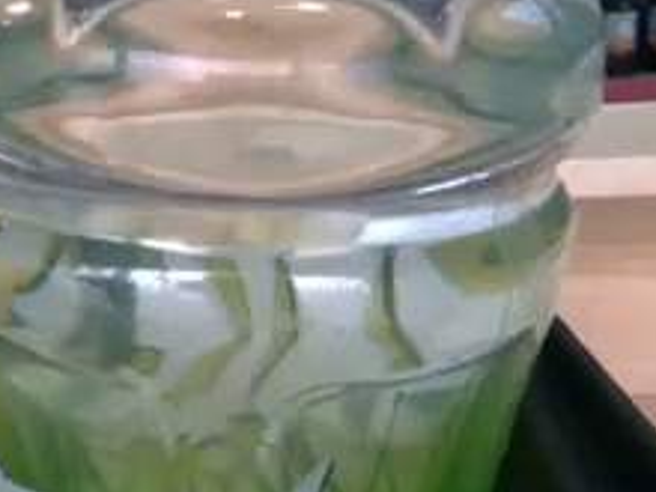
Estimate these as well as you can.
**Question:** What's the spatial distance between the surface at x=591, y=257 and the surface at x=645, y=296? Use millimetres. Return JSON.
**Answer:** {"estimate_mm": 39}

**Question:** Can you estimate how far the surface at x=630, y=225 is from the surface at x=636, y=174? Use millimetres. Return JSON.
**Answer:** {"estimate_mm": 87}

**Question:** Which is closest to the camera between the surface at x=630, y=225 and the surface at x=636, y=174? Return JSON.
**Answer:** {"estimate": "surface at x=636, y=174"}

